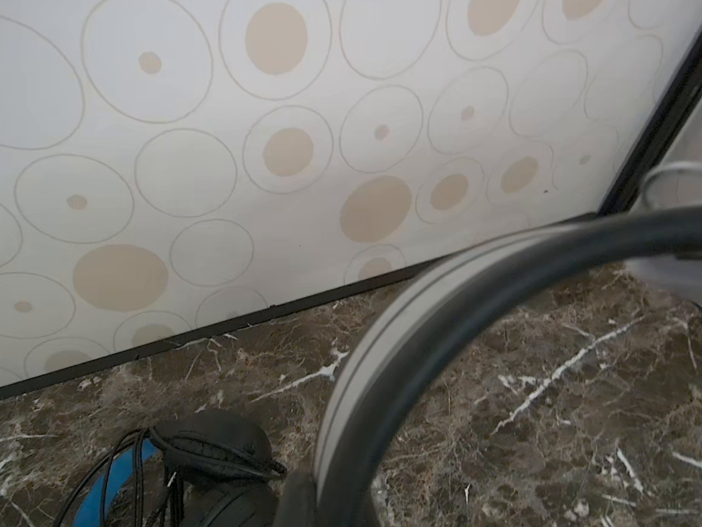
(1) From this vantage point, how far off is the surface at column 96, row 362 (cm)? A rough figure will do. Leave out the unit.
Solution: 51
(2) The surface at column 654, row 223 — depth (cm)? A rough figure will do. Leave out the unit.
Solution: 7
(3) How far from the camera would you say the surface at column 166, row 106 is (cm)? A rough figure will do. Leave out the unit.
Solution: 36
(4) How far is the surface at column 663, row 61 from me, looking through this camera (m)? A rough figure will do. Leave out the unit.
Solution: 0.55
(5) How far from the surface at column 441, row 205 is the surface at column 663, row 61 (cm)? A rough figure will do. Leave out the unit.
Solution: 32
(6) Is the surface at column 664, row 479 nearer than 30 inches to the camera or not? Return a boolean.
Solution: True
